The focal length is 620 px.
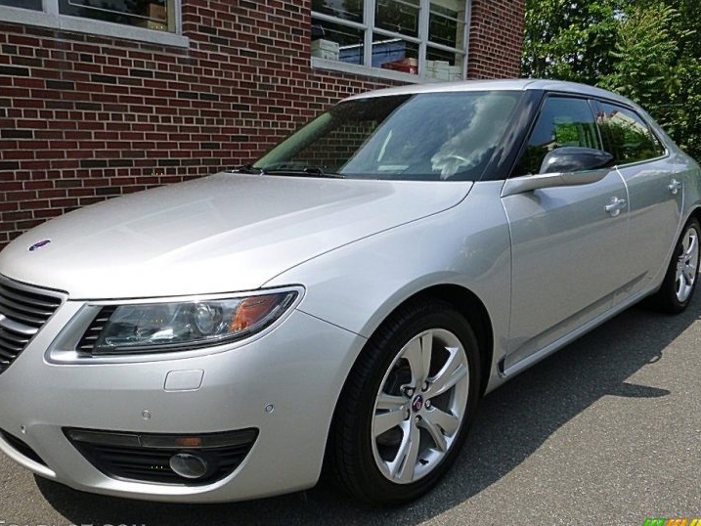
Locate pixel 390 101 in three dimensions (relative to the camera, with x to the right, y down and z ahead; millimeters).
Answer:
(225, -907, 3497)

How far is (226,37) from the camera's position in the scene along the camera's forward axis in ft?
19.4

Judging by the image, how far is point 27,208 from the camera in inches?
184

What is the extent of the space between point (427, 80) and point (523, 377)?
6.35 m

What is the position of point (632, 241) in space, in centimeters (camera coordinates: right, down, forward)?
(162, -12, 359)

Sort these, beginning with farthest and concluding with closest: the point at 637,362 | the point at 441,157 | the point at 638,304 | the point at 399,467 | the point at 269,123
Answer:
the point at 269,123, the point at 638,304, the point at 637,362, the point at 441,157, the point at 399,467

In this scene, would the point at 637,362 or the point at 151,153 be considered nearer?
the point at 637,362

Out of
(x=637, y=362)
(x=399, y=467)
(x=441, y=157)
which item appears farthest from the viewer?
(x=637, y=362)

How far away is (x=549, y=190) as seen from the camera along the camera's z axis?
289 cm

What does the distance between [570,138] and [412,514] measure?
2143mm

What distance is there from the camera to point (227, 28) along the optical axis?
5913 mm

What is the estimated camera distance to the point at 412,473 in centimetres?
226

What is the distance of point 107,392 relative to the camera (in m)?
1.77

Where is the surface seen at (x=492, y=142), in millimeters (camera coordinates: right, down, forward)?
(643, -547, 2829)

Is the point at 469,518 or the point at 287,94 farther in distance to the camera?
the point at 287,94

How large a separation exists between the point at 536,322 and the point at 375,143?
1166 millimetres

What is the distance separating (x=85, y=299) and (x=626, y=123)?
352 centimetres

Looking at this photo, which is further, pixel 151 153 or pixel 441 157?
pixel 151 153

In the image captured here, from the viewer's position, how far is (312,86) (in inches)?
272

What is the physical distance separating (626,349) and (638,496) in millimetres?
1723

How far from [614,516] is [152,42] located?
4950 millimetres

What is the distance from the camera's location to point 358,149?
3129 mm

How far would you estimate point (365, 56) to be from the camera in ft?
25.9
